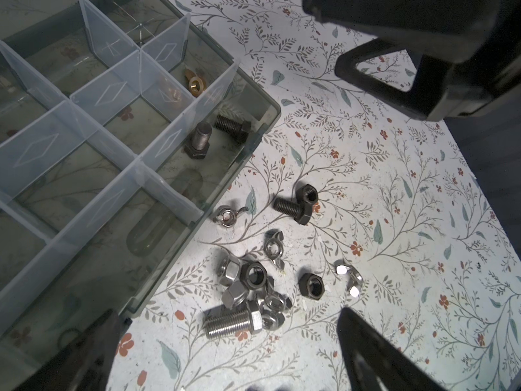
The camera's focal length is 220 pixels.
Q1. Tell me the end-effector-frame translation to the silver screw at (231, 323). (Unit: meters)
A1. Right by 0.00 metres / down by 0.09 metres / forward by 0.06 metres

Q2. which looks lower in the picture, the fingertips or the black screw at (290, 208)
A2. The fingertips

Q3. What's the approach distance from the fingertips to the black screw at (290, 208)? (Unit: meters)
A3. 0.15 metres

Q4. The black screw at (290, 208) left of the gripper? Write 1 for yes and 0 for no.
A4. 0

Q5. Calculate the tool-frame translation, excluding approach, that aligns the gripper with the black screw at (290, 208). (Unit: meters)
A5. Right by 0.07 metres / down by 0.04 metres

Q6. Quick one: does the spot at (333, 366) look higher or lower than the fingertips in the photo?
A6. Lower

